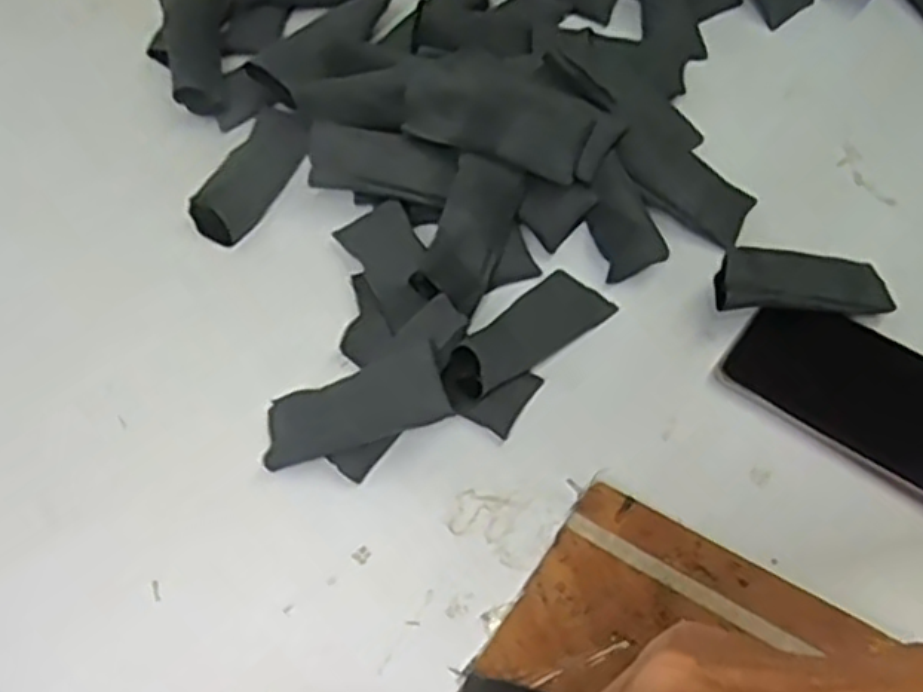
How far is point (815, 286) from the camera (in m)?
0.485
